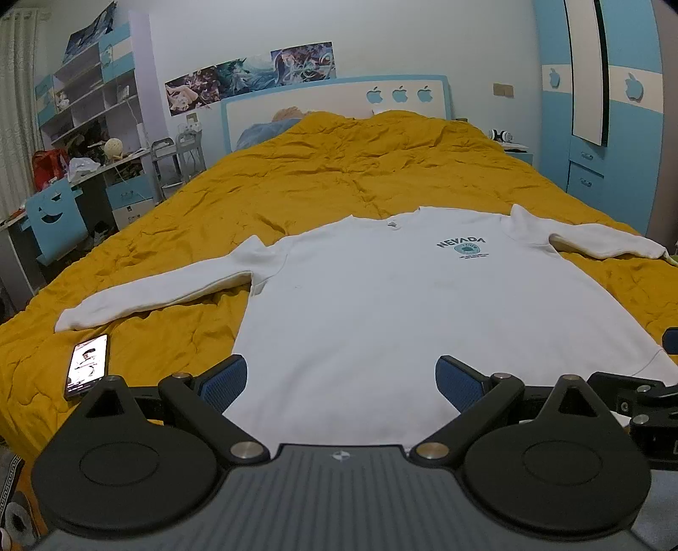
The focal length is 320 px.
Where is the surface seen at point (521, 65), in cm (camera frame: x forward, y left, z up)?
(160.0, -131.2, 156.7)

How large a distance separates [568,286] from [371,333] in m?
0.295

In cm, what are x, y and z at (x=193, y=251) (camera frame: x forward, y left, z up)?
(66.4, 33.4, 7.0)

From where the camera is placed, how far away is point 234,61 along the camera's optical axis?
1.739 meters

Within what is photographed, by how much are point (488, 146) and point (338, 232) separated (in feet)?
3.949

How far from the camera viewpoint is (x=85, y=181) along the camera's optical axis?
5.756 ft

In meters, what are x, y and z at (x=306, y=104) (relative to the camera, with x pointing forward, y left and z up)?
(1.880, 0.223, 1.201)

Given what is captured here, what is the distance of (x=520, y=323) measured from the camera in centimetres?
32.5

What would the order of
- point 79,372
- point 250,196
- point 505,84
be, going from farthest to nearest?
point 505,84 → point 250,196 → point 79,372

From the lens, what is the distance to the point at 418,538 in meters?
0.039

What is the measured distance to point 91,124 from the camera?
1.843m

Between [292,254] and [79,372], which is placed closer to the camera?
[79,372]

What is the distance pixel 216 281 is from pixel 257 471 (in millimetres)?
457

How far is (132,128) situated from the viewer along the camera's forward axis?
180.1cm

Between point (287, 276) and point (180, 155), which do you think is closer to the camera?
point (287, 276)

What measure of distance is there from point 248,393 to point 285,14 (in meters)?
2.321

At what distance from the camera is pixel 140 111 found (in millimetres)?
1687

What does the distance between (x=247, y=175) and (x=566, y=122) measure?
202.8cm

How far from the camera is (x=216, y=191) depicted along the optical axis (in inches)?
45.07

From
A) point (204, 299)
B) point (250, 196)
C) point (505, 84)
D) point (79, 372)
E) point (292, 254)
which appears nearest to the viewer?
point (79, 372)

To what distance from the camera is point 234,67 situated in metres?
1.763

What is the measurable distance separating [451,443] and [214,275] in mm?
497
